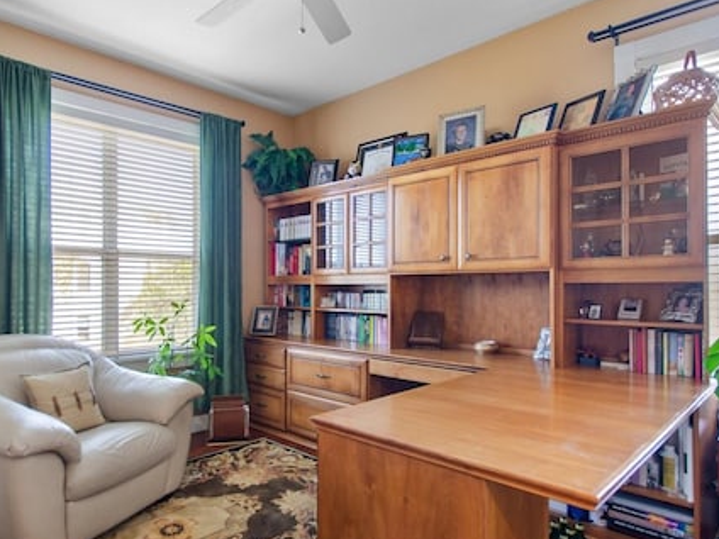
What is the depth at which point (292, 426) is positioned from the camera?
358 cm

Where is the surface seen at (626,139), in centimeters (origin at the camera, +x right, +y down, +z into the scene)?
(126, -62, 258)

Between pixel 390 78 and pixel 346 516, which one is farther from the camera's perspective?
pixel 390 78

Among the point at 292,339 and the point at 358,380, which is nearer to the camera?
the point at 358,380

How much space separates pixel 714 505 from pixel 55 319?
373cm

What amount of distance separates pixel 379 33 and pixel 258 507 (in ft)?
9.70

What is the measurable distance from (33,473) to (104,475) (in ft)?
1.08

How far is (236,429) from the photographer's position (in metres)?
3.46

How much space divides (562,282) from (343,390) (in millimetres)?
1499

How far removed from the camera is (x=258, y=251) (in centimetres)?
430

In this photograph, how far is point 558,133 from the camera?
8.91 feet

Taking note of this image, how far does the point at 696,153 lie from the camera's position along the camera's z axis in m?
2.39

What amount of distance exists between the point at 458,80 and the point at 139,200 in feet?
8.08

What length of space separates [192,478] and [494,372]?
1.84 metres

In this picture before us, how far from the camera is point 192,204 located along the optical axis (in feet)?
12.6

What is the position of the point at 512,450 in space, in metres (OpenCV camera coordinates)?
(0.39, 0.47, 1.30)

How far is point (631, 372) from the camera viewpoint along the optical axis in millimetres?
2544

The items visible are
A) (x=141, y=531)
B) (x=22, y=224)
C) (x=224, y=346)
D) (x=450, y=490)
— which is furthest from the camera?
(x=224, y=346)

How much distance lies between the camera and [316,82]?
399cm

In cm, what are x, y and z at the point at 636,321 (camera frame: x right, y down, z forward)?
(135, 27, 260)

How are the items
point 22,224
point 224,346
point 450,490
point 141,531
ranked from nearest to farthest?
1. point 450,490
2. point 141,531
3. point 22,224
4. point 224,346

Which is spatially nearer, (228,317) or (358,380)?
(358,380)

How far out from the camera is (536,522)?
1.38m
